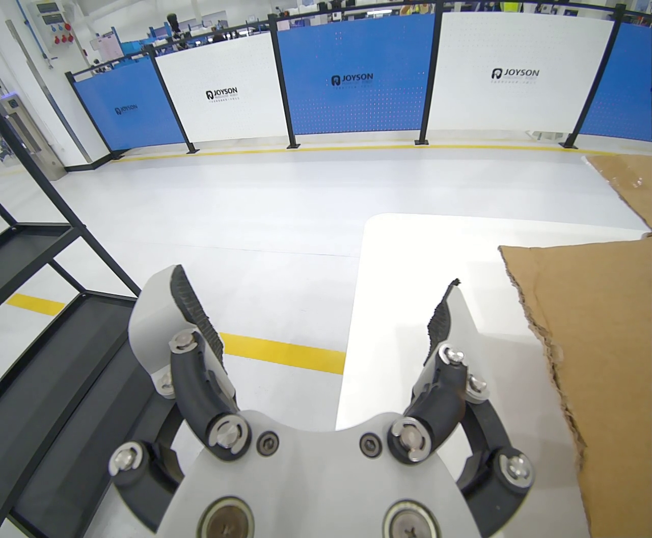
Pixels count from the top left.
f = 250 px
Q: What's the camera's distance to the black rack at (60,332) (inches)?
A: Its depth is about 33.7 in.
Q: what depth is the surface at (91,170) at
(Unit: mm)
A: About 3183 mm.
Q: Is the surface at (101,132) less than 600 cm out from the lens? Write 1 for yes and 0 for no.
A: 1
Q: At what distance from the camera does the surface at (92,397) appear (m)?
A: Looks like 0.731 m.
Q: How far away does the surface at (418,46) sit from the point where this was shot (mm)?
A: 1963 mm.
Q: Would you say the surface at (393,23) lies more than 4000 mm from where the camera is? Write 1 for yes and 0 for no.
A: 0
